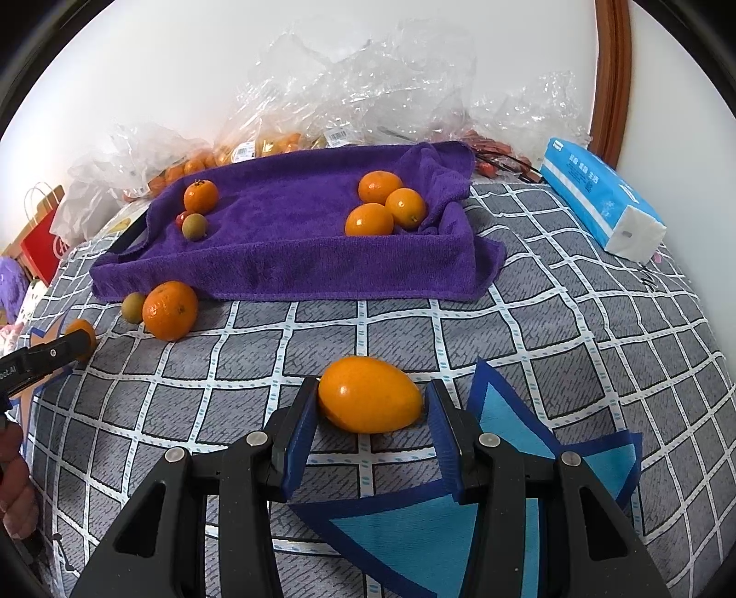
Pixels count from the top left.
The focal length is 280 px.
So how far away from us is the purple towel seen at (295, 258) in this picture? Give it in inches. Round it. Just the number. 6
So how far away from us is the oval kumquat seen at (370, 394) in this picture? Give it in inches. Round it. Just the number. 4
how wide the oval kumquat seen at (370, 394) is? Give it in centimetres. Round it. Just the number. 4
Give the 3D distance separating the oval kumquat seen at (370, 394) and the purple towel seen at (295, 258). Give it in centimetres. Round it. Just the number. 9
